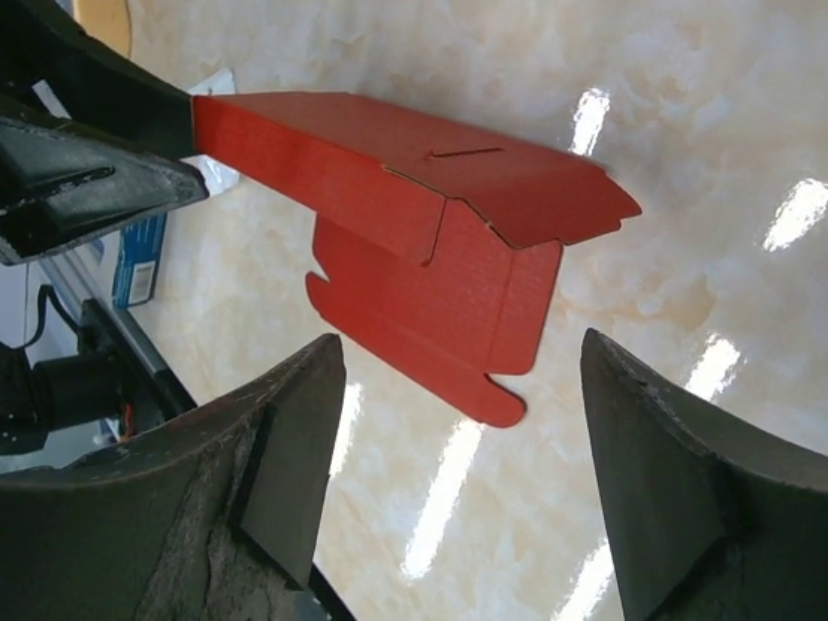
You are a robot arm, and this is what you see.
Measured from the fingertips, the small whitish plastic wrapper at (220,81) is 327 millimetres away.
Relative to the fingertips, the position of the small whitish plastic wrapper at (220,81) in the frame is higher.
